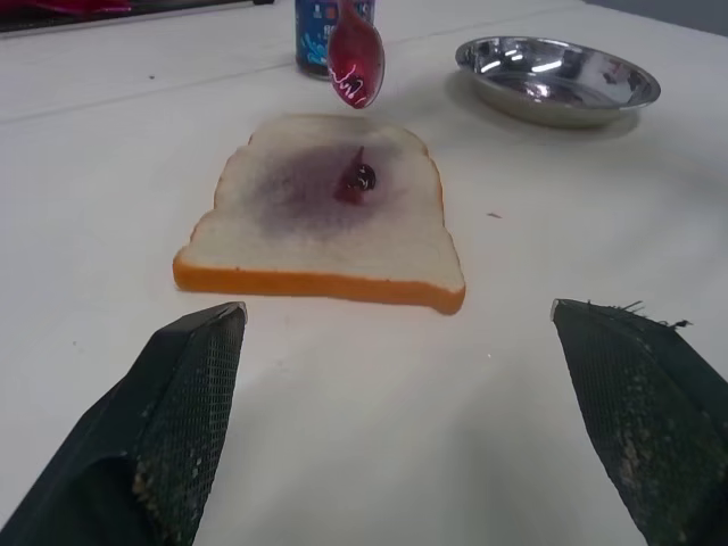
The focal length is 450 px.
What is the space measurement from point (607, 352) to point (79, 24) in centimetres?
47.6

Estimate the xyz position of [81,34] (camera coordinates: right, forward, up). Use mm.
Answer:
(-234, 372, 204)

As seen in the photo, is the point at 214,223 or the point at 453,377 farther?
the point at 214,223

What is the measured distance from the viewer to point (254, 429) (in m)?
0.13

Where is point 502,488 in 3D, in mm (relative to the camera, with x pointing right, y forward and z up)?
(37, 117, -56)

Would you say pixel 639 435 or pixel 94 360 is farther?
pixel 94 360

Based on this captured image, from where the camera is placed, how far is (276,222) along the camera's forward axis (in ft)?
0.60

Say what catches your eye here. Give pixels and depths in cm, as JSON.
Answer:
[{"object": "purple-red spoon bowl", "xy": [356, 60], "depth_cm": 19.1}]

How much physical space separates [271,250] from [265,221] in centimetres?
1.9

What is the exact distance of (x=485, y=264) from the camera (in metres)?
0.19

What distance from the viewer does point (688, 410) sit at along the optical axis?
0.202 ft

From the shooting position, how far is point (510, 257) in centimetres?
19.6

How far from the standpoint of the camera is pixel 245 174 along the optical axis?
208mm

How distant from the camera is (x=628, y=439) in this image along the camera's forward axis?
0.244 feet

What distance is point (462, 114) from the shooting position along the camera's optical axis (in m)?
0.30

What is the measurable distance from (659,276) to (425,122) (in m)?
0.17

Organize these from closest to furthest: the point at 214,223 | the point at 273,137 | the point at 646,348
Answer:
the point at 646,348
the point at 214,223
the point at 273,137

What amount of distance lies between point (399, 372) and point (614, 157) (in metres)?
0.22
